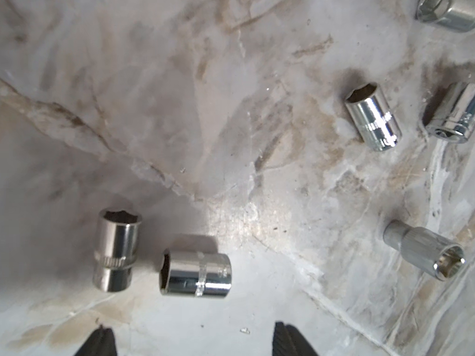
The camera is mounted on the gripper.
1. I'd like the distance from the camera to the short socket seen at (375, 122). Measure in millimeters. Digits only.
125
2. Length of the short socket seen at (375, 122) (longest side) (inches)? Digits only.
1.0
